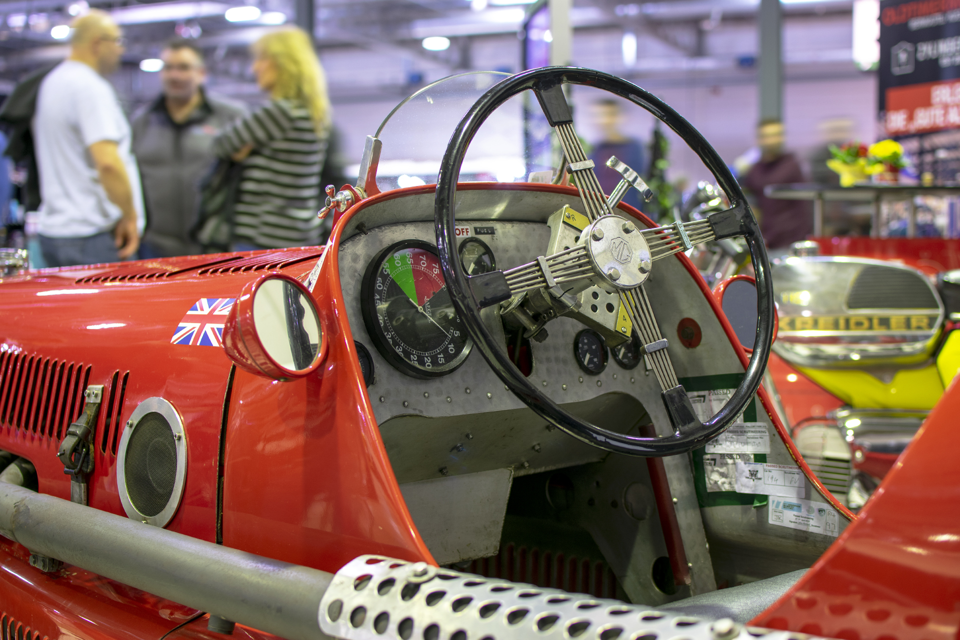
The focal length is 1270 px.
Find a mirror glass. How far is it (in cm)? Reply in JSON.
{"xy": [286, 324], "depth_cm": 134.9}
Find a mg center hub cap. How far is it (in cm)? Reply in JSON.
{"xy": [616, 252], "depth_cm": 137.5}
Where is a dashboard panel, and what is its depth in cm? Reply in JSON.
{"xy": [473, 389], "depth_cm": 150.0}
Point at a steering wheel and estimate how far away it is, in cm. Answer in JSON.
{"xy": [604, 263], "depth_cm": 136.0}
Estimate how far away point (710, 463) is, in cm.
166.6
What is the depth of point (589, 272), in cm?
136.1
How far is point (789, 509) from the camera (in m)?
1.617
